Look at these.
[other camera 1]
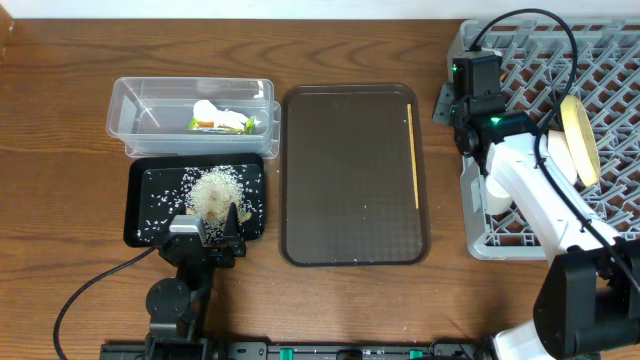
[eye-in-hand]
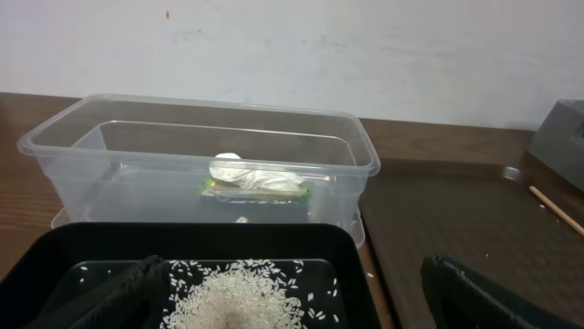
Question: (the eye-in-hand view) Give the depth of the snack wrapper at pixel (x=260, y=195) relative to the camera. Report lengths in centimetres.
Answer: 27.7 centimetres

